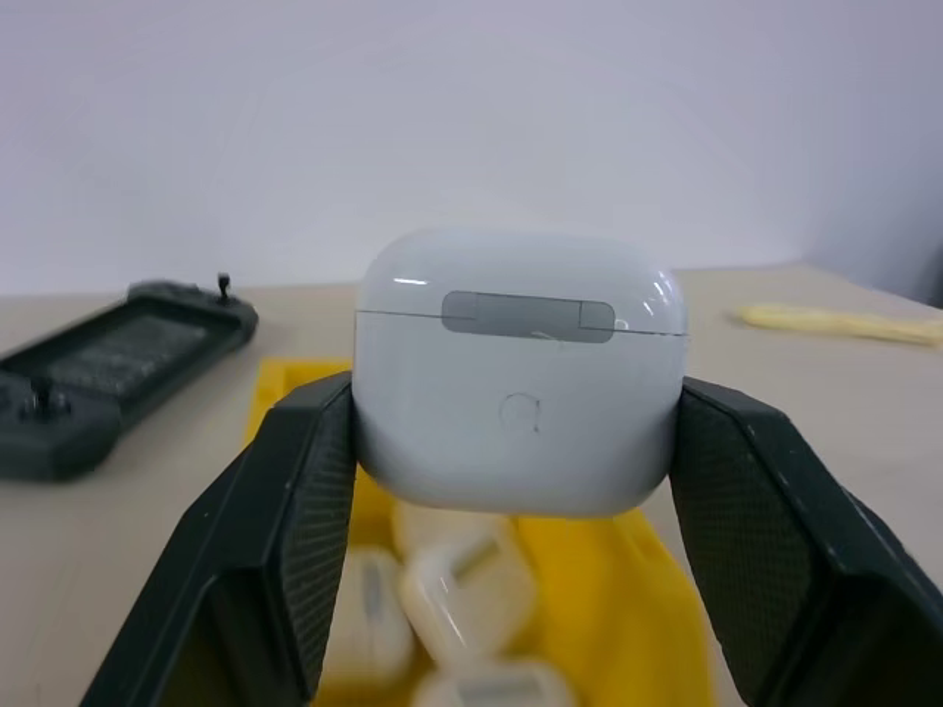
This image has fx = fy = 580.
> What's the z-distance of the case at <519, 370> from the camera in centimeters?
8.6 cm
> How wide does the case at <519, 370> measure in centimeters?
5.0 cm
